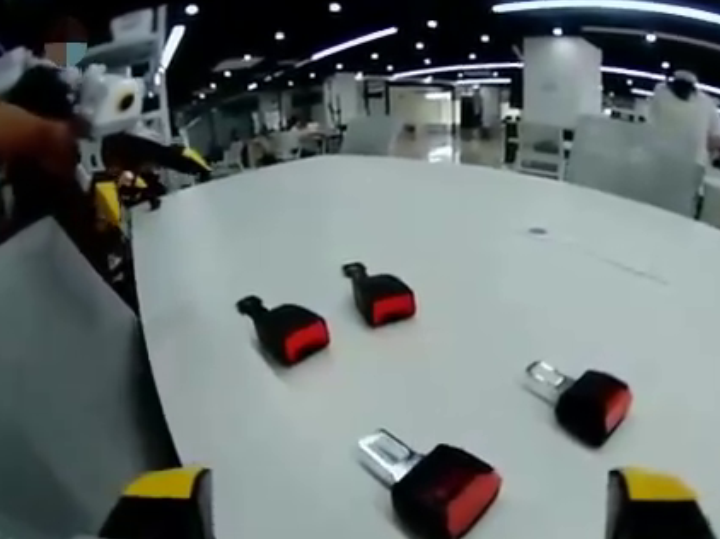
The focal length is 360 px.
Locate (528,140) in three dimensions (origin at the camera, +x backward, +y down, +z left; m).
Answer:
(-2.763, -1.168, -1.422)

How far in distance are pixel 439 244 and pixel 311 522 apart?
0.453 meters

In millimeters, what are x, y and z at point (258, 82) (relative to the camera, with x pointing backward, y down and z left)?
(-5843, -3477, 1910)

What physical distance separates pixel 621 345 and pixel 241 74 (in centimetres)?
695.9

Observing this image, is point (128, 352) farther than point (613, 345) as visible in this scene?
Yes

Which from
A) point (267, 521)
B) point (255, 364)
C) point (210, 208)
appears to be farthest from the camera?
point (210, 208)

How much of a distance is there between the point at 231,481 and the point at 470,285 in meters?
0.337

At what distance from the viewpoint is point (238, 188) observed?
4.149 feet

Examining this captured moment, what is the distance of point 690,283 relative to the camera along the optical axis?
1.255 ft

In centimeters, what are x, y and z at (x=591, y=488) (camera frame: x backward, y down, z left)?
(-16.0, 13.4, -14.4)

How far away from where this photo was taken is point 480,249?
52.3 centimetres

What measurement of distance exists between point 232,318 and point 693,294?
0.634 metres

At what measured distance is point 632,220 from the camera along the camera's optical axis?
26.21 inches

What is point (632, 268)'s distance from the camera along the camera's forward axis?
0.438 metres

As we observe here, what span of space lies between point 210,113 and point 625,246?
22.086 ft

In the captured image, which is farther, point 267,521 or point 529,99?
point 529,99

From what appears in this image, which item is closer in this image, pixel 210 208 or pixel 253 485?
pixel 253 485

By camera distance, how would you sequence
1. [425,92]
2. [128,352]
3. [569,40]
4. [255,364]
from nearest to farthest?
[255,364] < [128,352] < [569,40] < [425,92]

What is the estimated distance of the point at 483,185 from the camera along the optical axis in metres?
0.971

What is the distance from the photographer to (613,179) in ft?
3.011

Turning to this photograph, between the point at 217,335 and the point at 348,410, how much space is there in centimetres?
18.9

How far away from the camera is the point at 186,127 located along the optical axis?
564.5cm

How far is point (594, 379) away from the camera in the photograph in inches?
8.22
